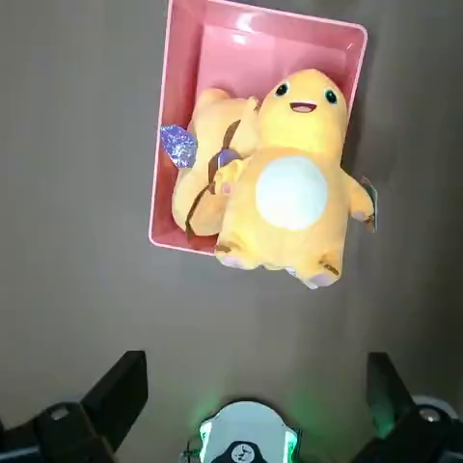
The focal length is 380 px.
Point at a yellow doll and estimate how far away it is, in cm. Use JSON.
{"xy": [293, 198], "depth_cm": 38.6}
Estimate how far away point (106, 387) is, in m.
0.112
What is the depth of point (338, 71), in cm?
54.8
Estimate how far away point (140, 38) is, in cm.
54.9
